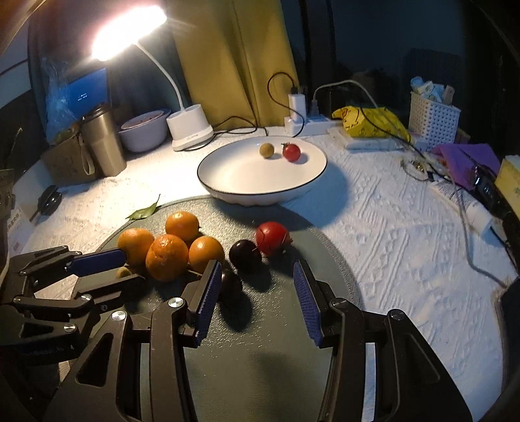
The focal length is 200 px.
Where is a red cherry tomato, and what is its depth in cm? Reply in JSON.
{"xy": [271, 236], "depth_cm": 16.7}
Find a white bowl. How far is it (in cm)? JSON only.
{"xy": [233, 173], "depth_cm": 29.4}
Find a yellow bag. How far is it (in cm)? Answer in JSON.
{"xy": [356, 125], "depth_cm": 30.2}
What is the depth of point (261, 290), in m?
0.16
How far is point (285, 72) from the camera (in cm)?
34.8
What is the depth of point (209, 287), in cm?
9.6
